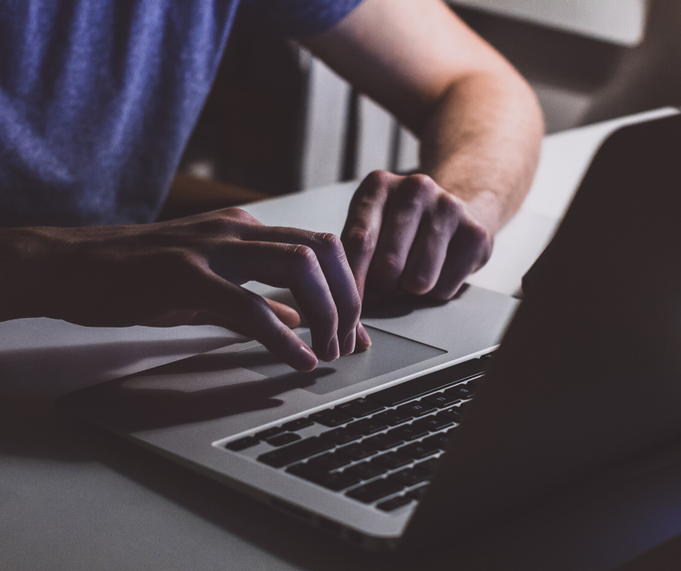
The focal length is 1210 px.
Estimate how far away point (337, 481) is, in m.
0.575
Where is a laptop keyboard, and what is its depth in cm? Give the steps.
Pixel: (376, 438)
Opposite edges: (230, 449), (487, 367)
Size in the image = sqrt((487 - 230)^2 + (449 - 367)^2) = 270 px
Real size ≈ 13.6 cm
Distance = focal length * real size / size in the image = 1210 * 13.6 / 270 = 60.9 cm
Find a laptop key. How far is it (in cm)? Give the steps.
Pixel: (429, 382)
Opposite edges: (371, 399), (488, 363)
Size in the image = sqrt((488 - 371)^2 + (399 - 363)^2) = 122 px
Real size ≈ 6.9 cm
Distance = focal length * real size / size in the image = 1210 * 6.9 / 122 = 68.4 cm
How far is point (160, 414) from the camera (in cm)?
64.5
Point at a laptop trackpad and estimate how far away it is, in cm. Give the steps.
Pixel: (347, 366)
Opposite edges: (241, 366), (445, 351)
Size in the image = sqrt((445 - 241)^2 + (366 - 351)^2) = 205 px
Real size ≈ 12.2 cm
Distance = focal length * real size / size in the image = 1210 * 12.2 / 205 = 72.0 cm
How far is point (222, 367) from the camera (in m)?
0.705
